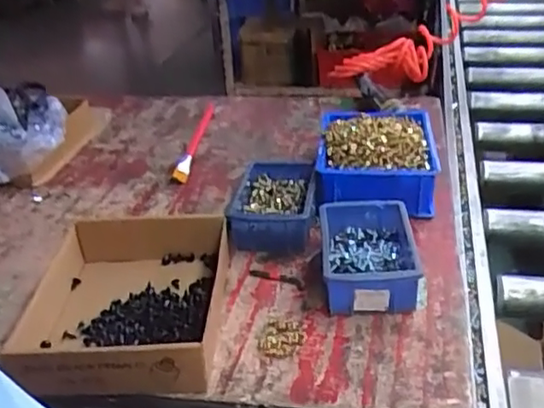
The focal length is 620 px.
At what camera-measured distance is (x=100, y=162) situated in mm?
988

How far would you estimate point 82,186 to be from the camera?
0.912 meters

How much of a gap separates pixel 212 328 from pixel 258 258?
0.418 feet

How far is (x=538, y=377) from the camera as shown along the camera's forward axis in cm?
57.1

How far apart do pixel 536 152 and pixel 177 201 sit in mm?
667

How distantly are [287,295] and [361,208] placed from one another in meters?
0.141

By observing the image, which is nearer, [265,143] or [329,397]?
[329,397]

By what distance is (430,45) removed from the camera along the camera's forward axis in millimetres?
1214

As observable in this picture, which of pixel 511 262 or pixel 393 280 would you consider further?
pixel 511 262

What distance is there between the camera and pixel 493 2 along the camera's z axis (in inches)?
68.30

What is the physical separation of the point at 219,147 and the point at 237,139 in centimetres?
3.1

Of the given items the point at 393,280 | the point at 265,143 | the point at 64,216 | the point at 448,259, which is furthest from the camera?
the point at 265,143

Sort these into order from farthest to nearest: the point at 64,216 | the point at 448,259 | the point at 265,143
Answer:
the point at 265,143 > the point at 64,216 > the point at 448,259

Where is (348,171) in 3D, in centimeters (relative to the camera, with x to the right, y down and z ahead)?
(9.4, -4.0, 76.1)

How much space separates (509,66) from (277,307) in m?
1.007

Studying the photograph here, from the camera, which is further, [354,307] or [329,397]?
[354,307]

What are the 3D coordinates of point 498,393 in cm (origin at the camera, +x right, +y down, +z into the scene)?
(20.4, 17.1, 55.9)

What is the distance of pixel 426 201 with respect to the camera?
29.58 inches

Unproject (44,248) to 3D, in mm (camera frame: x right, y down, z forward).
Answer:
(-282, 56, 777)

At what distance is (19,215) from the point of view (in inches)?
33.24

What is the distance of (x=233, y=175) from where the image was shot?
35.63 inches

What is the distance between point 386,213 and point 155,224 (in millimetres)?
263

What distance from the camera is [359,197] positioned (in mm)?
728
